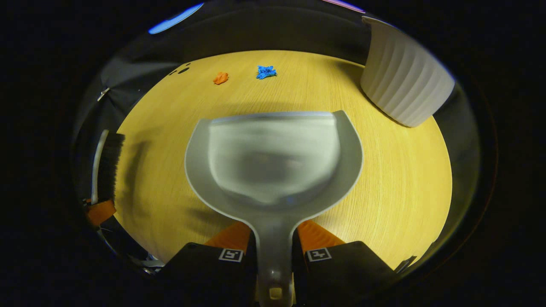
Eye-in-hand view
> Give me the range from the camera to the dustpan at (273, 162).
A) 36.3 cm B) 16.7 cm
B
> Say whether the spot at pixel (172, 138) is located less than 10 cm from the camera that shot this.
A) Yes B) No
B
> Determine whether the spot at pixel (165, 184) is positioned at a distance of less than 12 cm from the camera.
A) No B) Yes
A
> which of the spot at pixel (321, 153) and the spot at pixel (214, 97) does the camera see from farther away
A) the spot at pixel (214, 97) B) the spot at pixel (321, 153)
A
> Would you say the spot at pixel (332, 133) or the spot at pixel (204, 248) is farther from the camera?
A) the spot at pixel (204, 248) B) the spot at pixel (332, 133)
B
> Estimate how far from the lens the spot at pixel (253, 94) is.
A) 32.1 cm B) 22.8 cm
B
